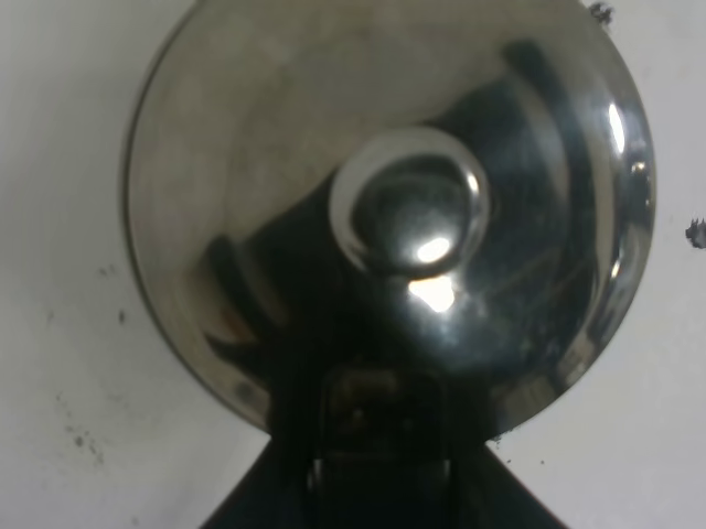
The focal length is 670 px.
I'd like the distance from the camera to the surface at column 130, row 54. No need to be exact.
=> around 19 centimeters
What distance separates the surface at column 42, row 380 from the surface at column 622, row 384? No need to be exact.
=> around 16 centimeters
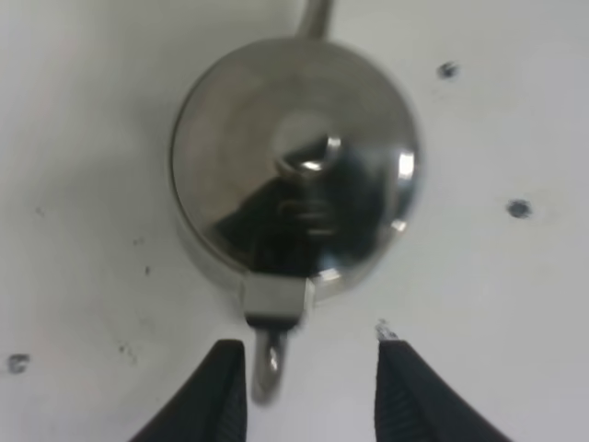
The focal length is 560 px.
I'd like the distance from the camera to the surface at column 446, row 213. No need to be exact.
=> around 25 centimeters
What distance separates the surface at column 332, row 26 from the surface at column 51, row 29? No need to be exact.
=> around 13 centimeters
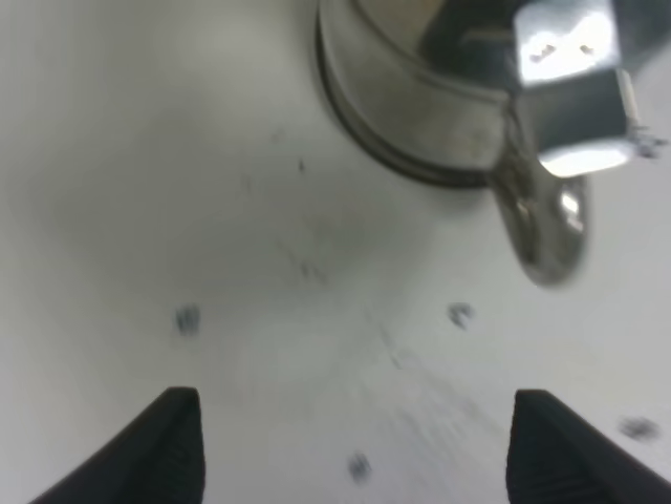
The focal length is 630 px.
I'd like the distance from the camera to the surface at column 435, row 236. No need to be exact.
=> around 21 centimeters
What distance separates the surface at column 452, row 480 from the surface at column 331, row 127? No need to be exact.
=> around 12 centimeters
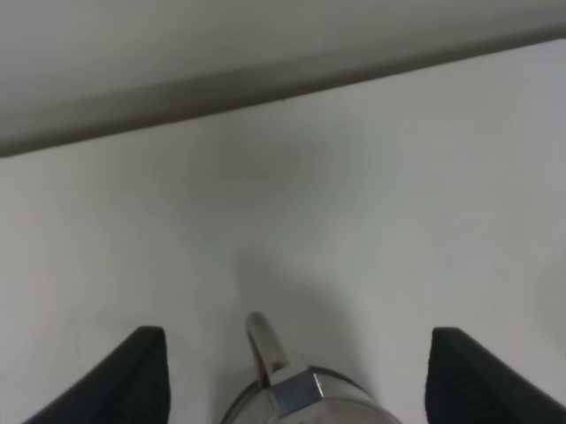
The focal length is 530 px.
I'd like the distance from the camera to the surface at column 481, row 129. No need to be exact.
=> around 34 centimeters
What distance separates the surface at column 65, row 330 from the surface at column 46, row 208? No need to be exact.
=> around 7 centimeters
